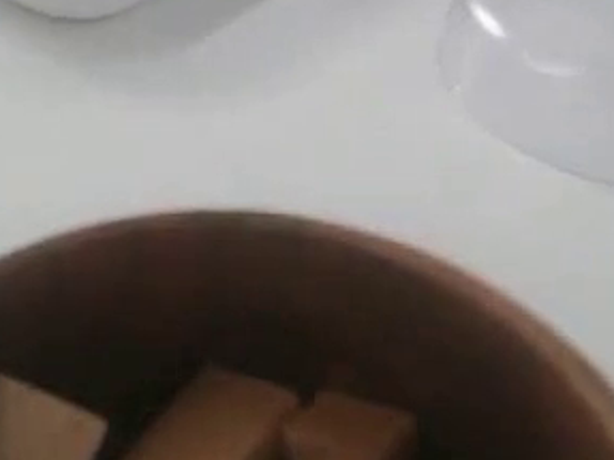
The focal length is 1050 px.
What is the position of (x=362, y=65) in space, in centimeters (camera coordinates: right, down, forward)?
(1.4, -4.2, 27.4)

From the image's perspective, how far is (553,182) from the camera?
0.25 meters

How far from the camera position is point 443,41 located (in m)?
0.28

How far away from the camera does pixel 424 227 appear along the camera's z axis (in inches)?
9.04

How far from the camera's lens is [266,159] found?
0.780 feet

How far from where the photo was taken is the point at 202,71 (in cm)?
25.9

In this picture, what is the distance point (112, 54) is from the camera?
0.26m

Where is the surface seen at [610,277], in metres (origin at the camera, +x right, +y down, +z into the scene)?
(0.061, 0.010, 0.225)

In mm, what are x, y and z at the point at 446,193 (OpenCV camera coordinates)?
(30, -8, 239)

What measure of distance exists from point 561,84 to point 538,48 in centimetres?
1.0

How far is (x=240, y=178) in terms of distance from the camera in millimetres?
231

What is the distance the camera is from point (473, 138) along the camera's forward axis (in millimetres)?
258

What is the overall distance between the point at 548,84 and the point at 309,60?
0.191 feet

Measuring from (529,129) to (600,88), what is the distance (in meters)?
0.02

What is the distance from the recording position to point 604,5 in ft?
0.79
